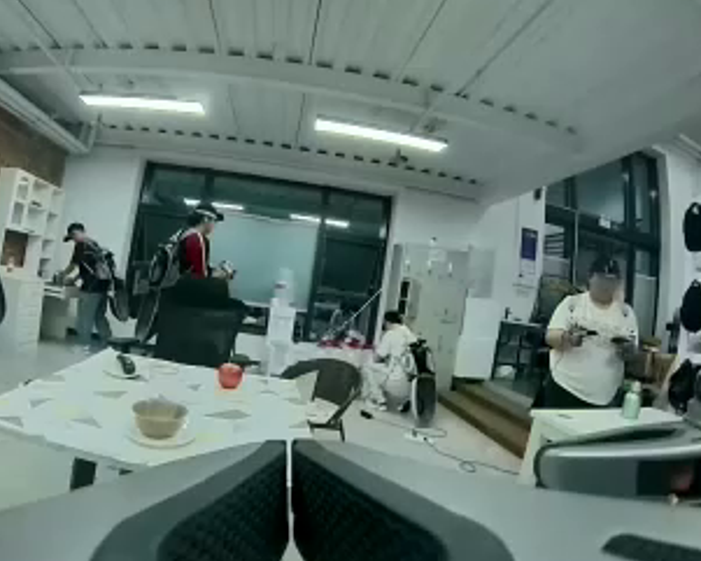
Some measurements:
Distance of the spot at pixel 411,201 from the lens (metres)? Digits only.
4.84
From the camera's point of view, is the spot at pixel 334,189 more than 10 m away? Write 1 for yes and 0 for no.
0
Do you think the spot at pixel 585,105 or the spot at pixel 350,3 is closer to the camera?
spot at pixel 350,3
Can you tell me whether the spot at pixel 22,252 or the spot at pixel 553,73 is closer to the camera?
spot at pixel 553,73
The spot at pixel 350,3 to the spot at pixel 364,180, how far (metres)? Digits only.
2.76
